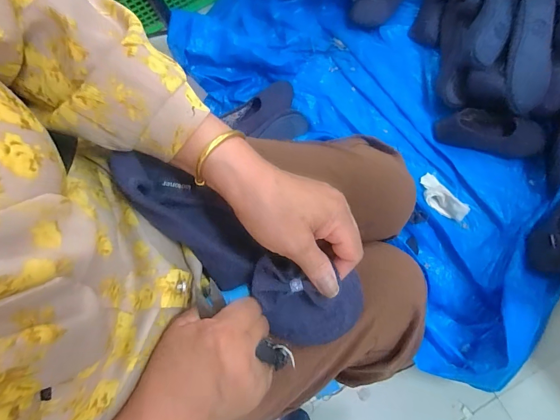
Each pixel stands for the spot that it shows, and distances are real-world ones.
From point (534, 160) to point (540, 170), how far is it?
0.029m

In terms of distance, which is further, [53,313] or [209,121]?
[209,121]

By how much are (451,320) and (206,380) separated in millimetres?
596

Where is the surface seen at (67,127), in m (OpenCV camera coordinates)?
(-0.148, -0.058, 0.250)

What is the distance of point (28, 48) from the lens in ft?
0.774

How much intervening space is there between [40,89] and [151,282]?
0.158 metres

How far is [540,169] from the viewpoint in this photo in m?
0.759

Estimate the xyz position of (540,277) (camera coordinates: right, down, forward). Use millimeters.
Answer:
(547, 142, 661)

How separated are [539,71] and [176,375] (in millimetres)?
912

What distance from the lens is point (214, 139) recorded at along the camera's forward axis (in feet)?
0.820

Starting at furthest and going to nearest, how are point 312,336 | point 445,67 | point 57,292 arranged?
point 445,67, point 312,336, point 57,292

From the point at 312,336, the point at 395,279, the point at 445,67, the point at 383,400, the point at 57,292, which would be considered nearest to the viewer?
the point at 57,292

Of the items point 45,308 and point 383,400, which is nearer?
point 45,308

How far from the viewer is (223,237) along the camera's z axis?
301 millimetres

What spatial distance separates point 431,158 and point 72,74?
2.505ft

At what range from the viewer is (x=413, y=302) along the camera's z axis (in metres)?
0.332

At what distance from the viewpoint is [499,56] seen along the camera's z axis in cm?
71.7

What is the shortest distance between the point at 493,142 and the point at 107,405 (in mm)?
874

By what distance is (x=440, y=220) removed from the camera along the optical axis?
2.500 feet

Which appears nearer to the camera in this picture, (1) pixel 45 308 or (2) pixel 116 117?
(1) pixel 45 308

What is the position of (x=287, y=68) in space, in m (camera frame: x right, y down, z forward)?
(0.023, -0.366, 0.870)

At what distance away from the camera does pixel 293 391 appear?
315 millimetres

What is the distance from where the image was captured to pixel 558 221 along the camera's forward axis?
0.707 m
